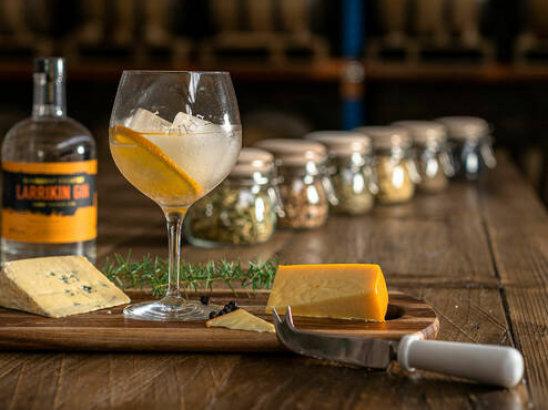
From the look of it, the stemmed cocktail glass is 129 cm from the camera.
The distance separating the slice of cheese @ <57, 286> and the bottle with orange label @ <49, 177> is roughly 22 cm.
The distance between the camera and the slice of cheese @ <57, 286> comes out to 129 cm.
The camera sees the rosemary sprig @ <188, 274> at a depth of 139 cm.
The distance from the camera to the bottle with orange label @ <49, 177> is 149 cm.
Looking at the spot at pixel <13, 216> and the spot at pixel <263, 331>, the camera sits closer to the spot at pixel <263, 331>.
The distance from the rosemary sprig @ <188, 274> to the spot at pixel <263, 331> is 20 cm.
